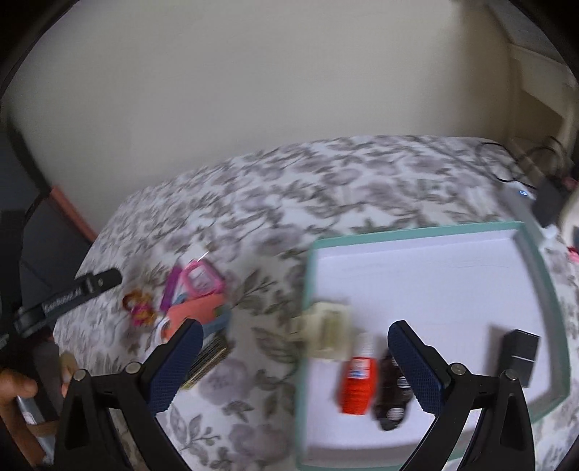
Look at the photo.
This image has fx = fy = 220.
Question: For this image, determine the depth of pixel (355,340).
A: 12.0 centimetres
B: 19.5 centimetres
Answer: B

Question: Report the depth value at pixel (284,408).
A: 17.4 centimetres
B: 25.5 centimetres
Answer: A

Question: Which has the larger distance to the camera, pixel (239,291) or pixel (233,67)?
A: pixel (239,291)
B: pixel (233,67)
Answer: B

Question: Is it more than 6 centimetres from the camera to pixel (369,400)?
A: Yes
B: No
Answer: A

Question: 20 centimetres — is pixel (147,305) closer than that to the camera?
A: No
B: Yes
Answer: A

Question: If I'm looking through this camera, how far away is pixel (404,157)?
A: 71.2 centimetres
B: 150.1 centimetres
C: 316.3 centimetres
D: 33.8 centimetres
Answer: D

